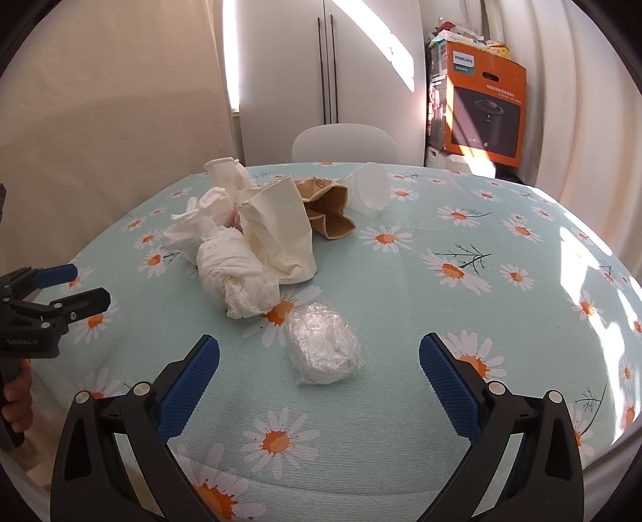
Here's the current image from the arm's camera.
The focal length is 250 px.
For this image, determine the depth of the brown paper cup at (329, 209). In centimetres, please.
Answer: 23.6 centimetres, roughly.
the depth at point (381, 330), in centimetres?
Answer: The depth is 15.0 centimetres.
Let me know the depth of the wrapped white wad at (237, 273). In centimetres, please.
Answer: The camera is 14.7 centimetres from the wrapped white wad at (237, 273).
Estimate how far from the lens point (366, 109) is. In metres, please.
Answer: Roughly 1.023 metres.
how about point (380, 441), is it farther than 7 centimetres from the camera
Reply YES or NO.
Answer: YES.
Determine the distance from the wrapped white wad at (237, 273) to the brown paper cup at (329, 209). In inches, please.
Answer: 4.9 inches or so.
